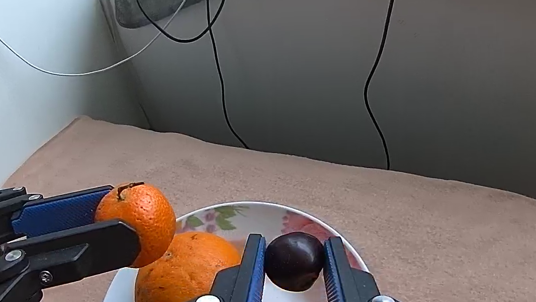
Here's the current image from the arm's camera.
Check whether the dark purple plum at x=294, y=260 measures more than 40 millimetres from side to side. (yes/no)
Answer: No
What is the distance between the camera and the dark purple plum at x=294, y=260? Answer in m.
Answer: 0.107
